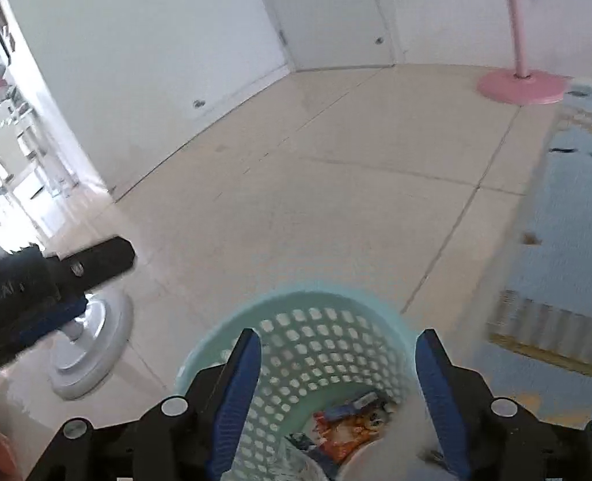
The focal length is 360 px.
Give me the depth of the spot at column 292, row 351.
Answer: ~44.2 cm
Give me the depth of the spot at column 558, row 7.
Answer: ~87.1 cm
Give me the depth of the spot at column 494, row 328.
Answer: ~13.7 cm
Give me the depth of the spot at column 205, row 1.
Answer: ~161.7 cm
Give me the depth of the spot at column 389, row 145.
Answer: ~105.4 cm
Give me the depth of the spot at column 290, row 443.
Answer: ~42.1 cm
